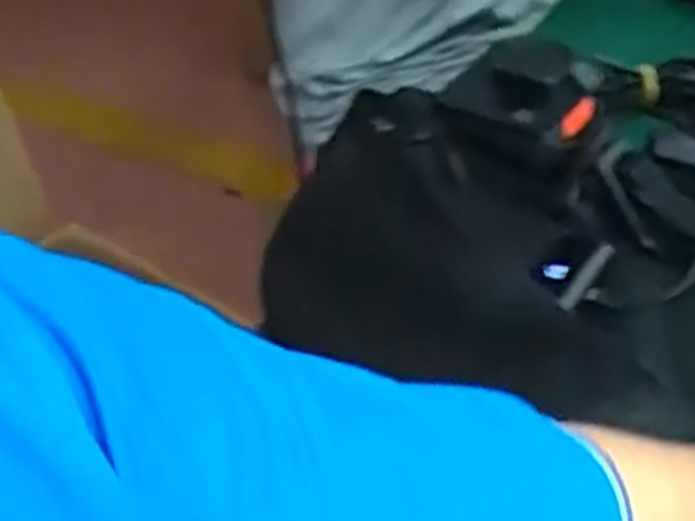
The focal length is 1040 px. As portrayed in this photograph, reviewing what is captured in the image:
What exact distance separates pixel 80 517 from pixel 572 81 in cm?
46.2

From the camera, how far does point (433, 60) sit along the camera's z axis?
97.7 centimetres

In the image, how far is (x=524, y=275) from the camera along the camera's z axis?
0.51 meters

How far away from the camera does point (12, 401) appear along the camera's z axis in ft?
0.57

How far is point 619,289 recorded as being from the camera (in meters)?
0.50

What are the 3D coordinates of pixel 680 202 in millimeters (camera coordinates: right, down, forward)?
(179, -31, 543)

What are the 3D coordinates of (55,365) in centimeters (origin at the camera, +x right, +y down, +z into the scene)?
(-4.8, 1.8, 18.2)

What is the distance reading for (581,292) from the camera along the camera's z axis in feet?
1.62

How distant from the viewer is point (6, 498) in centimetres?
17.0

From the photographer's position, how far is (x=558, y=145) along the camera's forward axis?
1.902 ft

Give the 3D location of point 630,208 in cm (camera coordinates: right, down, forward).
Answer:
(14.8, -2.7, 53.1)

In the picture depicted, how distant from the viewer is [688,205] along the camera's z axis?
0.55 m

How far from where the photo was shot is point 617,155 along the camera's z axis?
54.0cm
